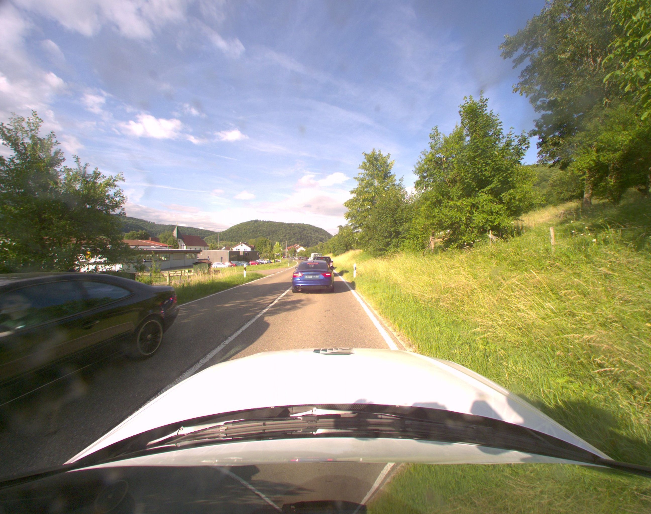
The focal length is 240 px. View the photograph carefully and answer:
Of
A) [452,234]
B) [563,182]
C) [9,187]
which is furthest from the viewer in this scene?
[563,182]

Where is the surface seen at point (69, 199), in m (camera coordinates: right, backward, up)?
(-6.70, -6.27, 1.42)

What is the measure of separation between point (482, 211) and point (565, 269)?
24.8 ft

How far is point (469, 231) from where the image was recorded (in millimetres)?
12497

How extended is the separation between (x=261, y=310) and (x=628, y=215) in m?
13.3

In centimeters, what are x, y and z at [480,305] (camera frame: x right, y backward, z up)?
(321, -520, -105)

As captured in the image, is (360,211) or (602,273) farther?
(360,211)

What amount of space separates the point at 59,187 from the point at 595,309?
11.1 m

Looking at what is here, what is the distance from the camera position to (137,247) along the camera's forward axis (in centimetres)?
819

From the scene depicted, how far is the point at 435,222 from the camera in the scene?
39.1 ft

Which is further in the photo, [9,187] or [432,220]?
[432,220]

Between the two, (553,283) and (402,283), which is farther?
(402,283)

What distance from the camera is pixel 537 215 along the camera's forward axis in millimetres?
21103

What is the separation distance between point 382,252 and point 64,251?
21.8 m

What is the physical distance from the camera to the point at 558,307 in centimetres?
422

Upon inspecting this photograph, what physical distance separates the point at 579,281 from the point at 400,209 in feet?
63.2

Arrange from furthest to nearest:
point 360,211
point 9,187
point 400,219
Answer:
point 360,211 → point 400,219 → point 9,187

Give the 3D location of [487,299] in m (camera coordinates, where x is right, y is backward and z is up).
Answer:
(3.34, -5.19, -0.91)

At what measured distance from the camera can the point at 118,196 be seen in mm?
6850

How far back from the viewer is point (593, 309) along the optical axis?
12.1 ft

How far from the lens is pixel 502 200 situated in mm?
11449

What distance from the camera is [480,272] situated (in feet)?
26.3

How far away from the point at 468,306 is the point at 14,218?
1185 cm
